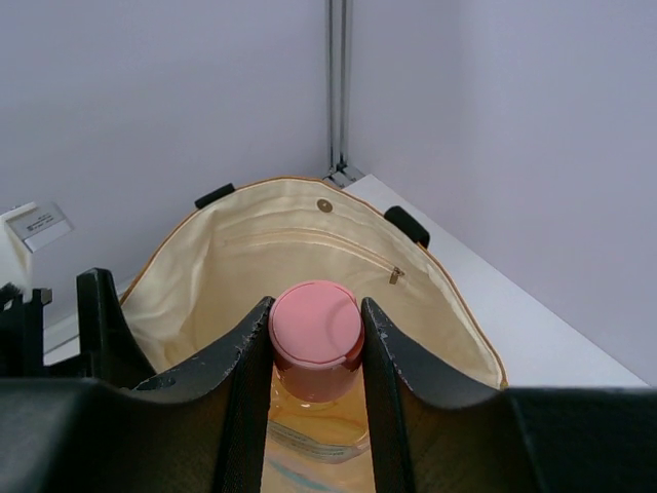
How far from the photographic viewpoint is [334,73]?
678mm

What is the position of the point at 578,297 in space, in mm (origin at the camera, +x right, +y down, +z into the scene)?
(333, 63, 530)

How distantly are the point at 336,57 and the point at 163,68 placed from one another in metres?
0.28

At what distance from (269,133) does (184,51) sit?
0.20 meters

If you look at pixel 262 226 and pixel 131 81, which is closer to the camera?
pixel 262 226

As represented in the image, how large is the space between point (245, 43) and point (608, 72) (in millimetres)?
441

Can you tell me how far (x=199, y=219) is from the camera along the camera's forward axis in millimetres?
310

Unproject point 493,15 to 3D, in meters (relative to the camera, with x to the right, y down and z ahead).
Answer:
(0.180, -0.255, 0.434)

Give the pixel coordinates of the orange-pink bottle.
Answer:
(312, 411)

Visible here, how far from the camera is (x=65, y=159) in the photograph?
20.16 inches

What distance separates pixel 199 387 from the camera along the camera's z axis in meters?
0.07

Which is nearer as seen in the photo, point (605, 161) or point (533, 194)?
point (605, 161)

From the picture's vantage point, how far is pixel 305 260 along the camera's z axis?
14.75 inches

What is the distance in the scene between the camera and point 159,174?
1.995 ft

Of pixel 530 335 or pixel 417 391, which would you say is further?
pixel 530 335

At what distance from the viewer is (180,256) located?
30.4cm

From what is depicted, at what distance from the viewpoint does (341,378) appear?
0.13 meters

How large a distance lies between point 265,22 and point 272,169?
0.827 feet
